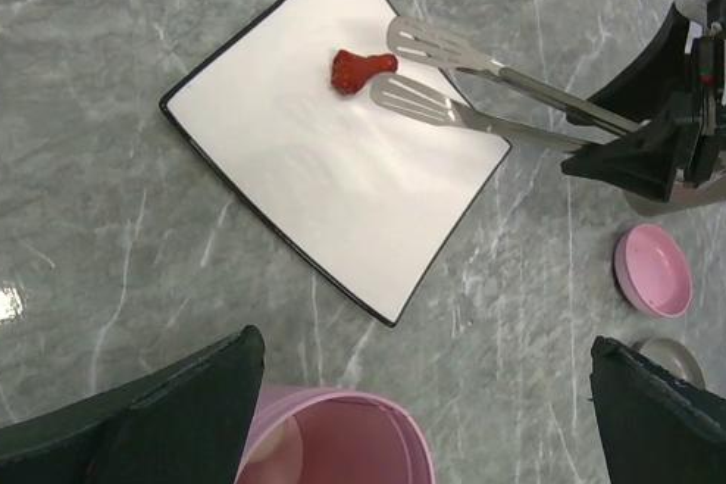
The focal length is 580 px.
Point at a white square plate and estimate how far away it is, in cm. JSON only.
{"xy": [366, 187], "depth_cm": 44.2}
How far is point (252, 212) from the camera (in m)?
0.396
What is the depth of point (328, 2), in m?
0.434
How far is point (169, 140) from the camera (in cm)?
36.7
